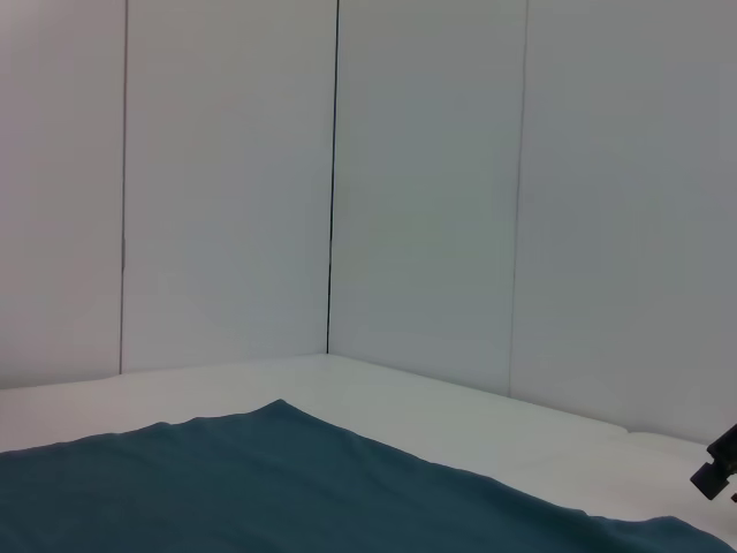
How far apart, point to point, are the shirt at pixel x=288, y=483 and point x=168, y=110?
approx. 649 millimeters

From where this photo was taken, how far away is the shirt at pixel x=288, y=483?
approx. 610 millimeters

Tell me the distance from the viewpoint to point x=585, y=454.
approx. 752 millimeters

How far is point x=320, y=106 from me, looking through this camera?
approx. 1236 millimeters

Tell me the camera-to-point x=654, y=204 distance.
approx. 859 millimeters

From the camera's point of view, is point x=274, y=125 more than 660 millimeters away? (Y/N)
Y

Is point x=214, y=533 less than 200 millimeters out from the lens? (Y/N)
N

